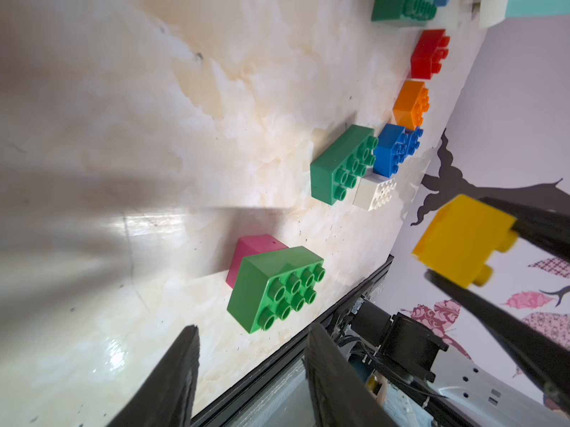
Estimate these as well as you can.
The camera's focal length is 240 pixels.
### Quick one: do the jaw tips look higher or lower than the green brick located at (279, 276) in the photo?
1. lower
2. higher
1

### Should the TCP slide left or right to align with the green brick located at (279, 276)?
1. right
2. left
1

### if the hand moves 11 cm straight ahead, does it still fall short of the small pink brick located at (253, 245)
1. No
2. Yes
1

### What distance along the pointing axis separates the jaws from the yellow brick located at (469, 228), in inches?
0.8 in

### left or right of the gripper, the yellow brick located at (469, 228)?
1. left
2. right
2

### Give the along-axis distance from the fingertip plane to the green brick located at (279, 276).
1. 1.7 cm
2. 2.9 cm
2

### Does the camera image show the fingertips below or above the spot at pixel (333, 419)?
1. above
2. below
1

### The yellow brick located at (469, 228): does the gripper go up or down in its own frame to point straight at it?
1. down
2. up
2

